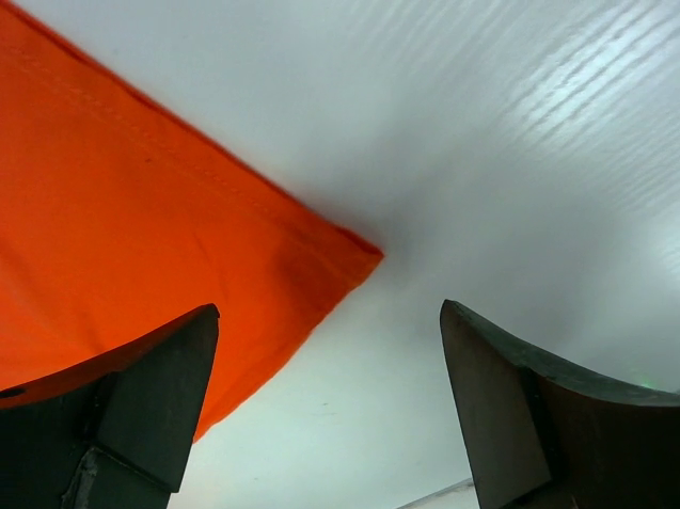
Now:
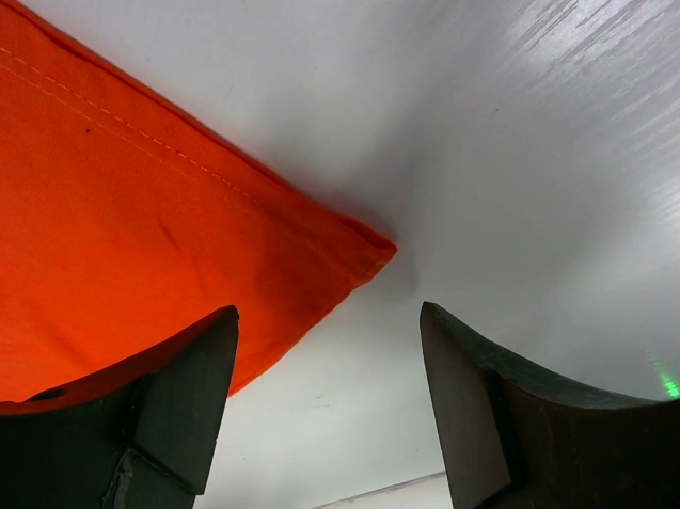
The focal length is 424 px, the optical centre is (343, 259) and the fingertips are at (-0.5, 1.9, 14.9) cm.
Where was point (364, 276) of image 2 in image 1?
[357, 278]
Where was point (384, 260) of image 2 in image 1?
[373, 265]
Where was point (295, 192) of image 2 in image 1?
[303, 207]
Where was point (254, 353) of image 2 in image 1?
[268, 353]
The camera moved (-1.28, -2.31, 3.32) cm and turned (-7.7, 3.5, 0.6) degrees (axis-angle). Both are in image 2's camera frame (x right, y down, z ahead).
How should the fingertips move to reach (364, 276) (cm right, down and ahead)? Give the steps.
Same point in image 1: (357, 278)
Lens distortion: small
Without the rotation = (357, 278) rotated by (7.7, -3.5, -0.6) degrees = (331, 221)
Parallax in y = 221 − 276 = -55 px
Pixels from centre = 221 − 259 = -38 px
Depth = (focal length × move down − pixels from centre × move ahead) / parallax = (424 × (-2.31) − (-38) × 3.32) / (-55) = (-979.44 − (-126.16)) / (-55) = -853.28 / (-55) = 15.5 cm
Right of the camera = (x − centre x) × depth / focal length = (364 − 343) × 15.5 / 424 = 0.8 cm
Down from the camera = (y − centre y) × depth / focal length = (276 − 259) × 15.5 / 424 = 0.6 cm
From the fingertips = (right, down, depth) − fingertips = (0.8, 0.6, 15.5) − (-0.5, 1.9, 14.9) = (1.3, -1.3, 0.6) cm
Between the fingers? maybe
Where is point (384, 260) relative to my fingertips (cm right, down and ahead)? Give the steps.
Same point in image 1: (373, 265)
Lens distortion: small
Without the rotation = (373, 265) rotated by (7.7, -3.5, -0.6) degrees = (347, 208)
Parallax in y = 208 − 260 = -52 px
Pixels from centre = 208 − 259 = -51 px
Depth = (focal length × move down − pixels from centre × move ahead) / parallax = (424 × (-2.31) − (-51) × 3.32) / (-52) = (-979.44 − (-169.32)) / (-52) = -810.12 / (-52) = 15.6 cm
Right of the camera = (x − centre x) × depth / focal length = (384 − 343) × 15.6 / 424 = 1.5 cm
Down from the camera = (y − centre y) × depth / focal length = (260 − 259) × 15.6 / 424 = 0.0 cm
From the fingertips = (right, down, depth) − fingertips = (1.5, 0.0, 15.6) − (-0.5, 1.9, 14.9) = (2.0, -1.9, 0.7) cm
Between the fingers? no
